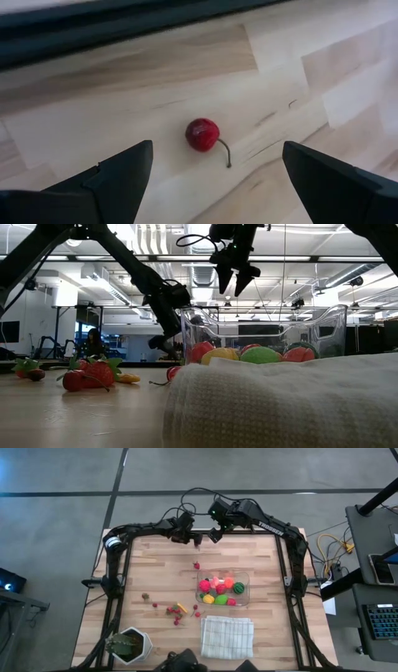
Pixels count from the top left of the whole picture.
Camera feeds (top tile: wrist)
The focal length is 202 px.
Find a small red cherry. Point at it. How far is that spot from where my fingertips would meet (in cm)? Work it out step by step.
Where the fingertips would meet: at (219, 148), depth ≈ 11.0 cm
Small red cherry: at (202, 134), depth ≈ 13.4 cm
Forward = object depth - fingertip depth = 13.4 - 11.0 = 2.4 cm
Right of the fingertips ≈ -0.9 cm
Down from the fingertips ≈ -0.5 cm
Distance = sqrt(forward^2 + right^2 + down^2) = sqrt(2.4^2 + (-0.9)^2 + (-0.5)^2) = 2.6 cm
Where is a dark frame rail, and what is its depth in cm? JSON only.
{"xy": [124, 31], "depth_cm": 12.1}
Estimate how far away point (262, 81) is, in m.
0.177
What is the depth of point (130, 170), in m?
0.079
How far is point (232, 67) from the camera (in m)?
0.165
